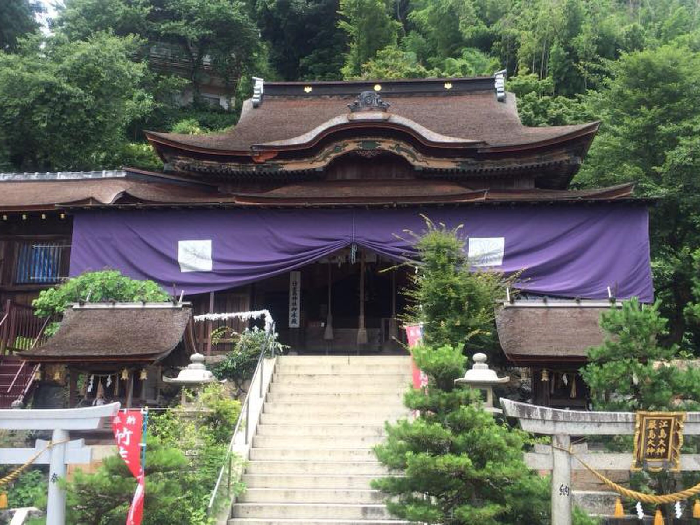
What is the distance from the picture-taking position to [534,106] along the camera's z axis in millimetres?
26766

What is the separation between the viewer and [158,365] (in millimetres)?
11984

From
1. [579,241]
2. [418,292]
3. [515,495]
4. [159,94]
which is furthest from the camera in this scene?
[159,94]

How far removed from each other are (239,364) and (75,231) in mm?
6219

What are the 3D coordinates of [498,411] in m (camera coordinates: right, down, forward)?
(1.98, 1.99, 9.66)

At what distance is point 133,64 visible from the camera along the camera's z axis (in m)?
25.8

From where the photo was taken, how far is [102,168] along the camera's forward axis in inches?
1018

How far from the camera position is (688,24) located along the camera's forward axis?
3272cm

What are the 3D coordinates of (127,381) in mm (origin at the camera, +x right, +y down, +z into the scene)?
(-3580, 1911, 11609)

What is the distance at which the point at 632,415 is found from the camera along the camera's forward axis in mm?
7789

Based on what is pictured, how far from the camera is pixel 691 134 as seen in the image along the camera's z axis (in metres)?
18.3

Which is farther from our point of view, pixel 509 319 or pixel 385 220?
pixel 385 220

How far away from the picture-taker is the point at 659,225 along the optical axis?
1844 cm

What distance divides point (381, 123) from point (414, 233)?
334 centimetres

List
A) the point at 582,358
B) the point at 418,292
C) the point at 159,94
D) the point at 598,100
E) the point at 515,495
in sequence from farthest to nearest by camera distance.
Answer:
the point at 159,94 > the point at 598,100 > the point at 418,292 > the point at 582,358 > the point at 515,495

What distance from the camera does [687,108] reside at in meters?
18.9

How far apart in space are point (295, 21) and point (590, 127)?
23.7 metres

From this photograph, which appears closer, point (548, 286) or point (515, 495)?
point (515, 495)

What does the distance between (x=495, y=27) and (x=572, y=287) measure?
78.4 ft

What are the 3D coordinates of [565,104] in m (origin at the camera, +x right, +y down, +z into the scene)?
(8.08, -5.95, 27.12)

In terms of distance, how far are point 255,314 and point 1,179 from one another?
1006cm

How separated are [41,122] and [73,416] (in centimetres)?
1839

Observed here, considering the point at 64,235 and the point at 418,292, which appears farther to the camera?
the point at 64,235
